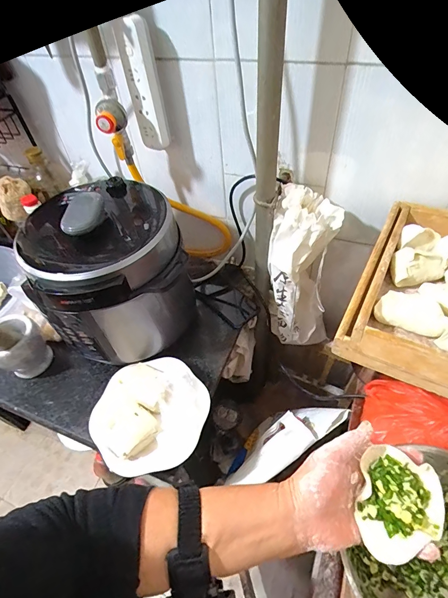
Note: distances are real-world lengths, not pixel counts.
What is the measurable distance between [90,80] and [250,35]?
30.5cm

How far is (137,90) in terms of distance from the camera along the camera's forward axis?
554 millimetres

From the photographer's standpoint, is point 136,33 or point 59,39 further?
point 59,39

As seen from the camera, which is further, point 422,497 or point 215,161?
point 215,161

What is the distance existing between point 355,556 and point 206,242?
743mm

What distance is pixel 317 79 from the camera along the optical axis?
1.613 feet

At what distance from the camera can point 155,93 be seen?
562mm

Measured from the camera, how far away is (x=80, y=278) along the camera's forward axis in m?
0.479

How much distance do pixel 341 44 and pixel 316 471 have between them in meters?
0.527

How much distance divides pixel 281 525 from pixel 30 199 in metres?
0.743

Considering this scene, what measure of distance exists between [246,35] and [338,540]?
59.6 cm

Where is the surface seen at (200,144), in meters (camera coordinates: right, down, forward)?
(-0.044, -0.287, 0.621)

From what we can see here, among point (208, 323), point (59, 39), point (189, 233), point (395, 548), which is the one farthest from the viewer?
point (189, 233)

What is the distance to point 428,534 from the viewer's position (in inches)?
11.96

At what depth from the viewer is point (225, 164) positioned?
0.650 meters

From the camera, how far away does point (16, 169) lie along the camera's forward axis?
0.857 m

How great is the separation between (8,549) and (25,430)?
133.7 centimetres

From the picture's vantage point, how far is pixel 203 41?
1.702 feet

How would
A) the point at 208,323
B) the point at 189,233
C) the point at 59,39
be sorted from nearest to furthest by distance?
the point at 59,39, the point at 208,323, the point at 189,233

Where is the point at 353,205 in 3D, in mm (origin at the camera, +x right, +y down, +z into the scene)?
(242, -175, 622)

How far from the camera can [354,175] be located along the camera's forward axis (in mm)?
586

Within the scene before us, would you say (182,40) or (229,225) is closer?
(182,40)

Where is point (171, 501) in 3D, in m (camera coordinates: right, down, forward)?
(-0.049, 0.187, 0.309)
